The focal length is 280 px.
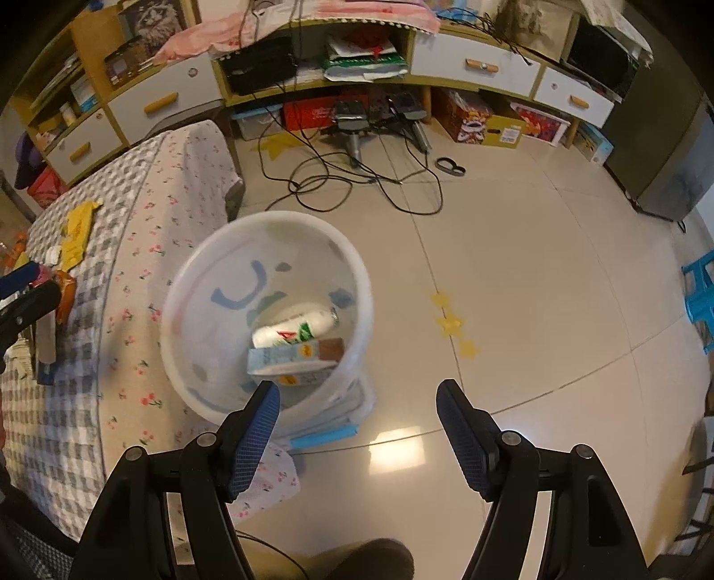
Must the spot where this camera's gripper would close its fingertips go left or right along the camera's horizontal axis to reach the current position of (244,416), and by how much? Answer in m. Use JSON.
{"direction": "left", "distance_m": 0.041}

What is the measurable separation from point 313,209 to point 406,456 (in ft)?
1.841

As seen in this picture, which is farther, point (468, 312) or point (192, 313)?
point (468, 312)

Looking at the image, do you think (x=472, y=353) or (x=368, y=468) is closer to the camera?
(x=368, y=468)

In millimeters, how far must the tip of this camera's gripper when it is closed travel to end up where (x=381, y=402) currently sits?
352

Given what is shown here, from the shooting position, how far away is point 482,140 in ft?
2.391

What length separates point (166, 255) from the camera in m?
0.227

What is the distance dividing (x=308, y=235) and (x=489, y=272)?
1.521 feet

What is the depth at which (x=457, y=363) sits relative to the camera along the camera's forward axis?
48.4cm

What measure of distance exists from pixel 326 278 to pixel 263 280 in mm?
77

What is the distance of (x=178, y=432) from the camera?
0.179 meters

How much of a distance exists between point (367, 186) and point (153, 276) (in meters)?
0.567

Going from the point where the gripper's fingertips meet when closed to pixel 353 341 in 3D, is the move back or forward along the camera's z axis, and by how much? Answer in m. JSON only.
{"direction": "forward", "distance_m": 0.051}

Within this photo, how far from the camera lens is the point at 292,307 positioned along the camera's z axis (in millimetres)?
367

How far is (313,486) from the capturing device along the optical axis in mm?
402

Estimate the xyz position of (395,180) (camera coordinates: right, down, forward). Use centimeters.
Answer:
(9.6, -35.0, 65.5)

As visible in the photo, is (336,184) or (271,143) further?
(271,143)

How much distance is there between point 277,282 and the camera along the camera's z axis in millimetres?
318

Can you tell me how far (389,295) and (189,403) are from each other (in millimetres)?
420

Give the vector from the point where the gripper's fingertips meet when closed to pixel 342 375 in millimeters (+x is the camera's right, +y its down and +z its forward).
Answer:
(-12, 3, 44)

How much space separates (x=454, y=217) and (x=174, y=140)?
2.004 feet

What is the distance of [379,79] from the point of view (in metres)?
0.561

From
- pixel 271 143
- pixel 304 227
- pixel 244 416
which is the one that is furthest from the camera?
pixel 271 143

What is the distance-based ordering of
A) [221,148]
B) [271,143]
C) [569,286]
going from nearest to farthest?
[221,148] → [569,286] → [271,143]

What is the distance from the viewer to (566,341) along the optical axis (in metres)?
0.495

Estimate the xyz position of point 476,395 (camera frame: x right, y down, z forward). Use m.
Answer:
(0.219, 0.150, 0.460)

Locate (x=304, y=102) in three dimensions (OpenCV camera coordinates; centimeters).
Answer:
(-16.7, -65.0, 65.1)
